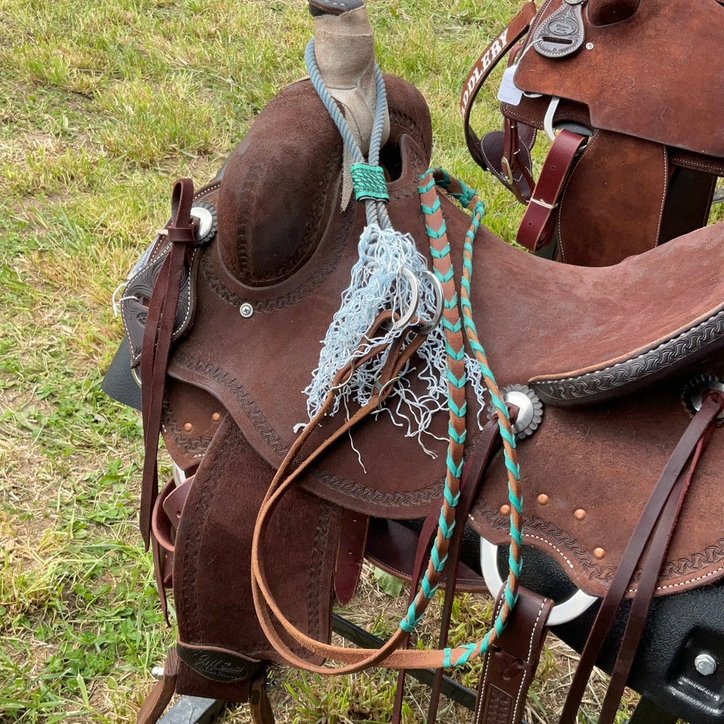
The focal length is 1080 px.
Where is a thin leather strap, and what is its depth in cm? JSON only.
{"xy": [163, 338], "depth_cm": 106.1}
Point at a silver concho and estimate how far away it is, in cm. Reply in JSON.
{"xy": [523, 409], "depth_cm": 97.3}
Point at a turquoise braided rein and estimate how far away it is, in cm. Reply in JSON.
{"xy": [497, 404], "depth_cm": 95.8}
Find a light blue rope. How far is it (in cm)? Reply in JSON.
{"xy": [346, 133], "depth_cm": 102.9}
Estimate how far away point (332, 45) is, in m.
1.02
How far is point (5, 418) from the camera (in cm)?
181.7
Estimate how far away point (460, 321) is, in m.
1.01
